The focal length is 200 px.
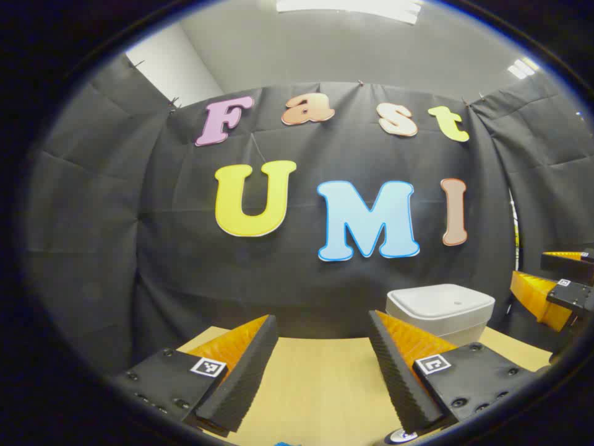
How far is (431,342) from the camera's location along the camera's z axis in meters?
0.076

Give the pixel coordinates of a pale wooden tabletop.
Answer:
(320, 384)

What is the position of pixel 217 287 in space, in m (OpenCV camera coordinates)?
(-0.335, 0.295, 0.735)

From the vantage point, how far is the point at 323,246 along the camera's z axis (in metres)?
0.704

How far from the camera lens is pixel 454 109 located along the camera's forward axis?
0.607 meters

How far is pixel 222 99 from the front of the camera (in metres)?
0.804

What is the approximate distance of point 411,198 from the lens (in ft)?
2.060

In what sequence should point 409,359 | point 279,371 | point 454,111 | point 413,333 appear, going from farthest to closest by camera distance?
point 454,111, point 279,371, point 413,333, point 409,359

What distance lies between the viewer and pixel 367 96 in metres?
0.716

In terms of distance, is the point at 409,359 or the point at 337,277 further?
the point at 337,277

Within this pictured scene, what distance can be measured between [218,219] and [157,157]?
59.1 cm

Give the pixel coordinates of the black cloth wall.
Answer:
[109, 248]

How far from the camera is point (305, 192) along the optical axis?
727 millimetres

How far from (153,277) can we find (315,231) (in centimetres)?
85.4

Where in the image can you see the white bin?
(440, 312)

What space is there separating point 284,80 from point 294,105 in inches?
28.51

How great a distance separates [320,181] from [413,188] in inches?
13.86

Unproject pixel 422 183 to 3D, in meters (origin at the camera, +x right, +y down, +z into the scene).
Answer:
(0.477, -0.177, 0.634)

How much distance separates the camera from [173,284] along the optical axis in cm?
75.9

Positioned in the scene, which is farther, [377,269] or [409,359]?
[377,269]
